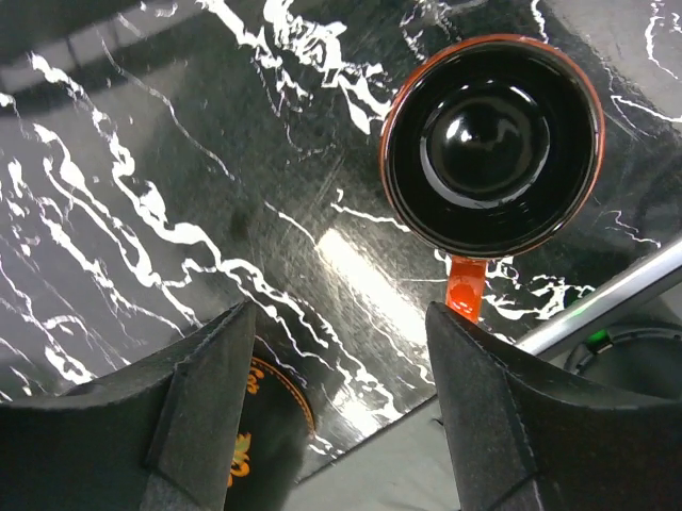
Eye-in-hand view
- Which has the larger depth value, the spot at x=501, y=234 or the spot at x=610, y=200?
- The spot at x=610, y=200.
- Say the depth of the spot at x=354, y=184. (in mm)
- ~219 mm.
- camera to the spot at x=96, y=42 distance pls
(in mm)
- ~232 mm.
